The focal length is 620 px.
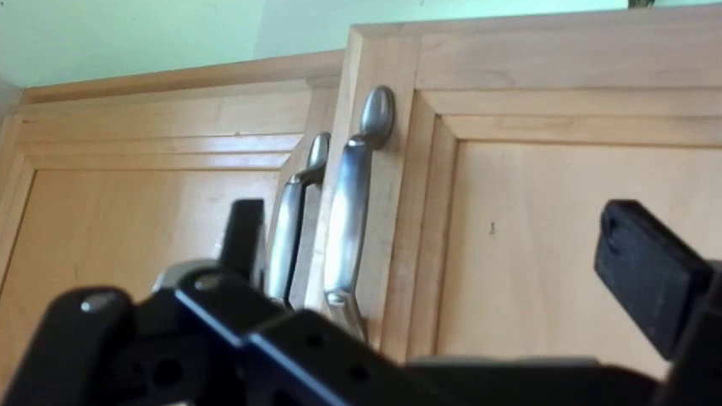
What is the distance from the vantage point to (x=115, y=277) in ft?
1.33

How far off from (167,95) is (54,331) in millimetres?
351

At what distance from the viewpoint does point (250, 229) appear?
13.8 cm

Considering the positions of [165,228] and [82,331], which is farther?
[165,228]

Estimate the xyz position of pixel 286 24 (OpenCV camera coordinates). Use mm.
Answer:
(-106, -254, 866)

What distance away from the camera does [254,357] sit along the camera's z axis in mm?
93

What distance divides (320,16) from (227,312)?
78.6 centimetres

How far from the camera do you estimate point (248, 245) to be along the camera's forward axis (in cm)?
13.2

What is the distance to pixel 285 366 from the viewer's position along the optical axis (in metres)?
0.09

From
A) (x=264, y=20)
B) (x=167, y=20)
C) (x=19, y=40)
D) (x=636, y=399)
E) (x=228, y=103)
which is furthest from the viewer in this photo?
(x=264, y=20)

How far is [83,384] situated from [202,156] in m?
0.32

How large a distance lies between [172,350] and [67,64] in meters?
0.58

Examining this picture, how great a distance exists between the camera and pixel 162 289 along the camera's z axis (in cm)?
12.0

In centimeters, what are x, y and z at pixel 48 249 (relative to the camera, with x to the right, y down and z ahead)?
(-23.3, 3.5, 45.2)

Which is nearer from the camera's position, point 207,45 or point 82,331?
point 82,331

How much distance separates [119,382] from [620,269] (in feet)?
0.39

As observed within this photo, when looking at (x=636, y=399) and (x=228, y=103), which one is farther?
(x=228, y=103)

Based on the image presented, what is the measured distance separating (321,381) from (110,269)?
36.7 centimetres

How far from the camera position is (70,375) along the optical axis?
0.290 ft

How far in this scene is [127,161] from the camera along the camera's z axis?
0.43 metres

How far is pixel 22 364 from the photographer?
0.09 m

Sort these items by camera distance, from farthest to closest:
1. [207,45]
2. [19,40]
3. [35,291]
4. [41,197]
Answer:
[207,45]
[19,40]
[41,197]
[35,291]

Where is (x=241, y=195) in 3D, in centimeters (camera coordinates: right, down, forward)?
(-7.2, -0.4, 37.1)
